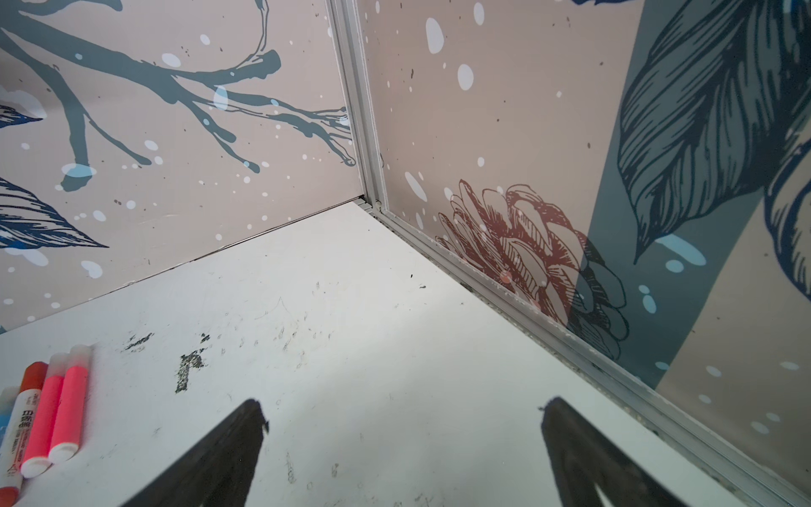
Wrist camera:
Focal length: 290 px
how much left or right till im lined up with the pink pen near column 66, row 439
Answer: 269 mm to the left
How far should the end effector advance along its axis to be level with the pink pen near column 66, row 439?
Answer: roughly 81 mm
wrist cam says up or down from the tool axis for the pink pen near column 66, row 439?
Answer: down
